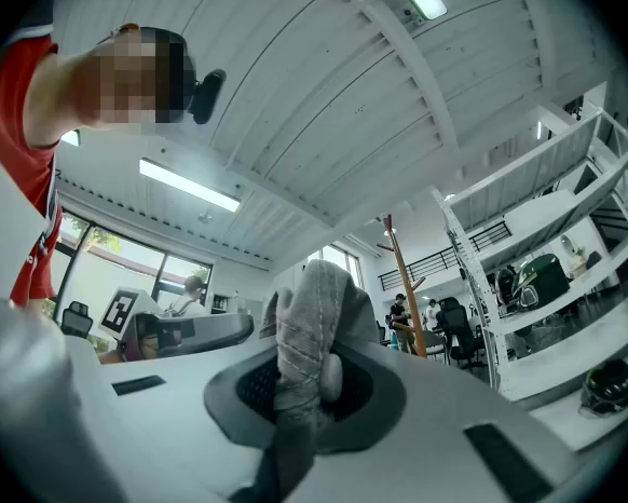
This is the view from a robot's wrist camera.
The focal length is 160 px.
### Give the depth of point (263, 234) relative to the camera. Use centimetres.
approx. 278 centimetres

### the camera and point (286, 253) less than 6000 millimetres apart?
yes

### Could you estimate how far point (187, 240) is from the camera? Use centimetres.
approx. 248 centimetres

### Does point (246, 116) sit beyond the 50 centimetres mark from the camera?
yes

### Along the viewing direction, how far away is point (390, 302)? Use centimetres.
approx. 633 centimetres

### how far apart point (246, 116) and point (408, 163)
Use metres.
approx. 1.91 metres

